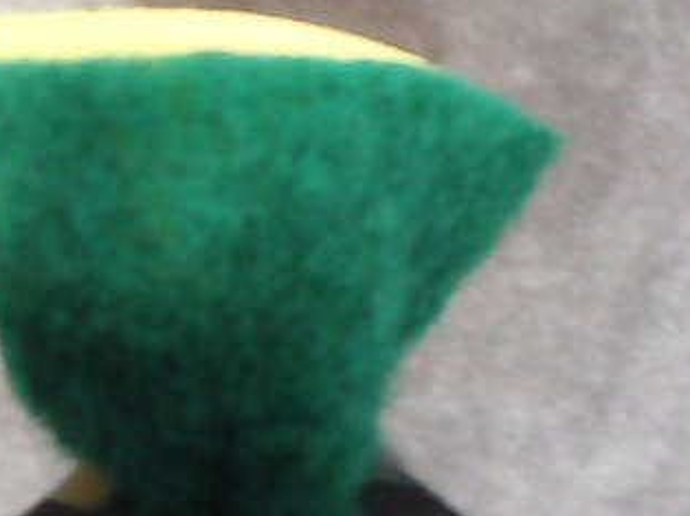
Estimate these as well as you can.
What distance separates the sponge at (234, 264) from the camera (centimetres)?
9.4 centimeters
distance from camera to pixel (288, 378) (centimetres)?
9.7 centimeters
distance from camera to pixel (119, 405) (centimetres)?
9.6 centimeters
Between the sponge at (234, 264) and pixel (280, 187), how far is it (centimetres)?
0.9 centimeters
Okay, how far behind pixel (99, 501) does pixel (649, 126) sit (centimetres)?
3.8 centimeters
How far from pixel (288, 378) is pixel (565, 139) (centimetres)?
5.6 centimeters
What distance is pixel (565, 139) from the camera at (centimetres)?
13.2 centimeters
